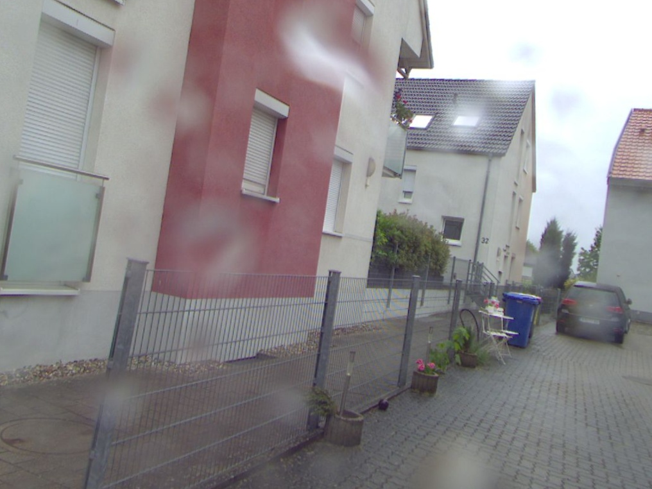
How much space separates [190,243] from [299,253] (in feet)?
8.35

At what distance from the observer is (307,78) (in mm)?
8957

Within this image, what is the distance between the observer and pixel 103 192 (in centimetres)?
628

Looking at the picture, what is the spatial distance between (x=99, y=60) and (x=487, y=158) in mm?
20948

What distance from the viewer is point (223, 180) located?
7382mm

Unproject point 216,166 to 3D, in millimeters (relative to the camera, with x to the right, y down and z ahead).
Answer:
(-1271, -870, 7252)

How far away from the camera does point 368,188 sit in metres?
12.9

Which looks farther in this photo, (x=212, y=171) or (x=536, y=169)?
(x=536, y=169)

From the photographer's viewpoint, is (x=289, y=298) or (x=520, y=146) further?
(x=520, y=146)

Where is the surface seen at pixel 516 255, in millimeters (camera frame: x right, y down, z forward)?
(9282, 490, 31376)

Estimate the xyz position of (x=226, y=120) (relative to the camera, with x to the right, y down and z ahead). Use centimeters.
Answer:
(-117, -138, 731)

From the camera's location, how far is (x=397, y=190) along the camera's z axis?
87.9ft

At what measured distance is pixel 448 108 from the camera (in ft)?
94.6

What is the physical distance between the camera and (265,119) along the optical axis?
8.35 meters

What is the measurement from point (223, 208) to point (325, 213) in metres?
2.80

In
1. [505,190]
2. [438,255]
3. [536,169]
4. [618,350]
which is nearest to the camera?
[618,350]

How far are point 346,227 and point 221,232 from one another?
4.95m

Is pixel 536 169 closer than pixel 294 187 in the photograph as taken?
No

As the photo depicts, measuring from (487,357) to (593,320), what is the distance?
8662 mm

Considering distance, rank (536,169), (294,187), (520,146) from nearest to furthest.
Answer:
(294,187), (520,146), (536,169)

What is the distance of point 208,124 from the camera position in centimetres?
712

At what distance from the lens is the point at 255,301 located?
27.7 ft

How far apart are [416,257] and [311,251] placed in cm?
731
